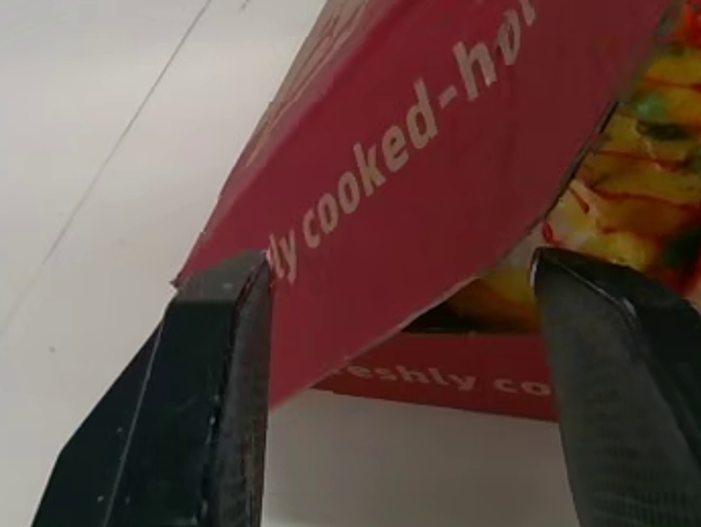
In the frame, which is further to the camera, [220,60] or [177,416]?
[220,60]

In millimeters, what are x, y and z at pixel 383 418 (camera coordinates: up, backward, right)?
(-38, -199, 8)

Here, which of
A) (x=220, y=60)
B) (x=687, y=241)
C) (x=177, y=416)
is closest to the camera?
(x=177, y=416)

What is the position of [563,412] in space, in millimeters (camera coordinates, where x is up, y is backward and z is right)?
(-17, -94, 25)

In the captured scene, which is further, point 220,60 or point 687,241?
point 220,60

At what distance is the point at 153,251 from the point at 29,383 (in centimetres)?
5.7

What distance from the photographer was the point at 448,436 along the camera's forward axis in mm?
192

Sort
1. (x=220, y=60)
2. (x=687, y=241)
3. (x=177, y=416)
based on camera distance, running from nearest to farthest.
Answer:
(x=177, y=416) < (x=687, y=241) < (x=220, y=60)

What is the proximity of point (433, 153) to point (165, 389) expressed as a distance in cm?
5.6

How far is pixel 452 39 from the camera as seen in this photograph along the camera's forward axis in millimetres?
104

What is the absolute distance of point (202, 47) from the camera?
0.345m

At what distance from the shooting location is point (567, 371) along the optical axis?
91 millimetres

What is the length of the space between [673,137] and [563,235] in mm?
46

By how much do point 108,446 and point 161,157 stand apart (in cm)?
24.8

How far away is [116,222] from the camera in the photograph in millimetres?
284

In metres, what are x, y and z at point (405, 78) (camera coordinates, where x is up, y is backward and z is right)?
(0.026, -0.111, 0.008)

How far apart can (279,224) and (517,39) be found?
2.22 inches

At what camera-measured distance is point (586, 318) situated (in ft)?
0.275

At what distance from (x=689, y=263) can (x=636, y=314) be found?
0.385ft

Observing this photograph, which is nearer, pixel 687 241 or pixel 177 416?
pixel 177 416

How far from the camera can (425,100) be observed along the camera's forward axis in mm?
109

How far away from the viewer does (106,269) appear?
26.9 cm

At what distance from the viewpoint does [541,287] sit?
99mm
